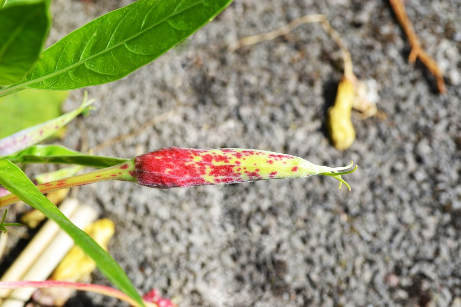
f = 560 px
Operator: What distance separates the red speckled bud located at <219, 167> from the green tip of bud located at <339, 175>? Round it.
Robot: 0.02 metres.
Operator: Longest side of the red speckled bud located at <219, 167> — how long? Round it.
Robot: 0.04 metres.
